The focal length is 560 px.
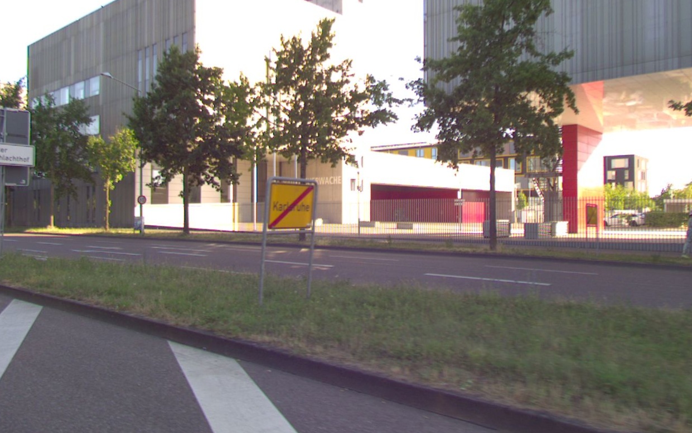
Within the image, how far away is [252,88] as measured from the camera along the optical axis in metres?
27.5

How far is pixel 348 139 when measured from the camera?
26.8 meters

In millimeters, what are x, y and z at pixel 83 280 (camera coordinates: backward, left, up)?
(-10078, 4761, -1133)

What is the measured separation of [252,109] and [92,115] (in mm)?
37203

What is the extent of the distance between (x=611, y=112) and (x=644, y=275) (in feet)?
69.2

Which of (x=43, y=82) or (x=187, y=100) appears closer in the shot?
(x=187, y=100)

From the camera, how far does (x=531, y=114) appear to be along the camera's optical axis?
19.4m

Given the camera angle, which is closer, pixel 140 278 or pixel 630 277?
pixel 140 278

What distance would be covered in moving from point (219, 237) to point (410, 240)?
1233cm

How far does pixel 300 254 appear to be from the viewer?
69.2ft

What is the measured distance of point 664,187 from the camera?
78.7m

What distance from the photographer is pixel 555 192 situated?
3811cm

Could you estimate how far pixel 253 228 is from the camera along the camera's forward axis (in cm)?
4112

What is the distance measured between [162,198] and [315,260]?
38.9m

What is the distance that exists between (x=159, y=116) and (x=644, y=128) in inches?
1278

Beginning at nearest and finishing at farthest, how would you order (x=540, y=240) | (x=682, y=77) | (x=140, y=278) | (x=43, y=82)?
(x=140, y=278) < (x=682, y=77) < (x=540, y=240) < (x=43, y=82)

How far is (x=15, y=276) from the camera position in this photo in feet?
36.0

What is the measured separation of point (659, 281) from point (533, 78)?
8.98 metres

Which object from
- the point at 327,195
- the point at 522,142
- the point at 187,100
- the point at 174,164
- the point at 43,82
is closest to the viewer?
the point at 522,142

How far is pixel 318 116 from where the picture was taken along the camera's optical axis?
81.0 ft

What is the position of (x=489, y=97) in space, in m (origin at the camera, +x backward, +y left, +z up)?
(-19.26, -4.99, 4.02)

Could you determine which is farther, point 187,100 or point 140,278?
point 187,100

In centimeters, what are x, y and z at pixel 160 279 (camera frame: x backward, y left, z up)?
(-1021, 341, -111)
